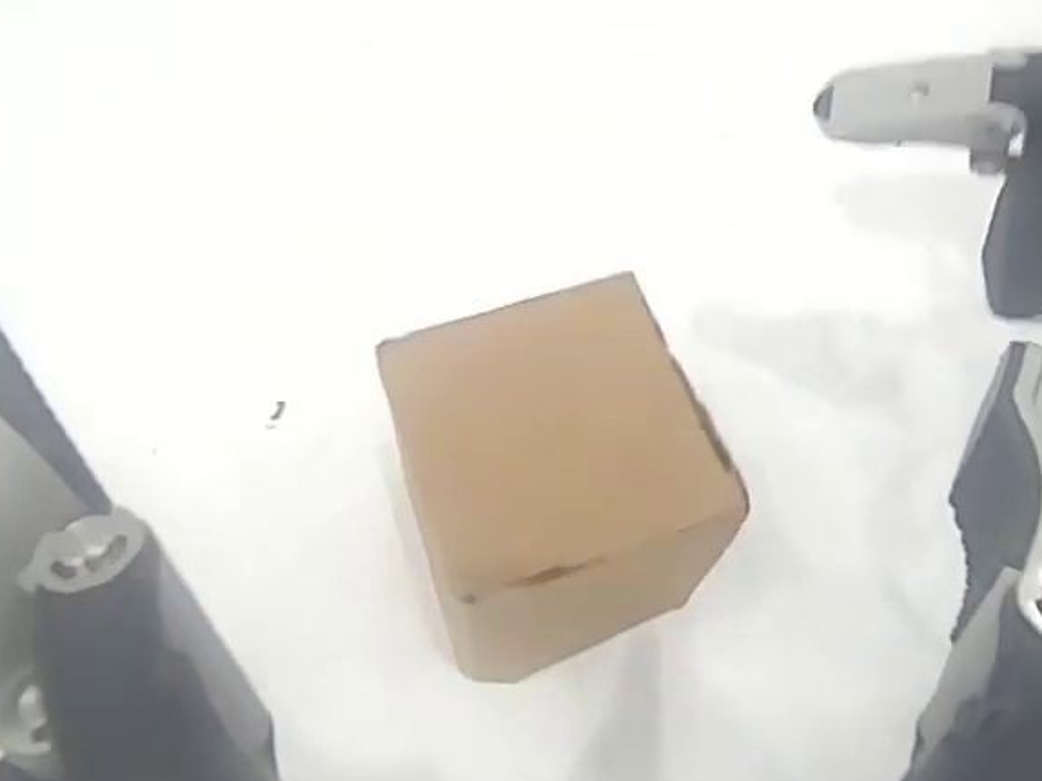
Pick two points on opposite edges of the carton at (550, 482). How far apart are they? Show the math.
Physical size ≈ 8.3 cm
Edges: (416, 521), (716, 434)
Size in the image = √((716 − 416)² + (521 − 434)²) = 312 px
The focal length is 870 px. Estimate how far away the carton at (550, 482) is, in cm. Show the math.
Depth = focal length × physical size ÷ size in the image = 870 × 8.3 ÷ 312 = 23.1 cm
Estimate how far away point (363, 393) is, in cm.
32.8
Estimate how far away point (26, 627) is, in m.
0.073
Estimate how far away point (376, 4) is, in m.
0.453
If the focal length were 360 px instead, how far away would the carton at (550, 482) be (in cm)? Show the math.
Depth = focal length × physical size ÷ size in the image = 360 × 8.3 ÷ 312 = 9.6 cm
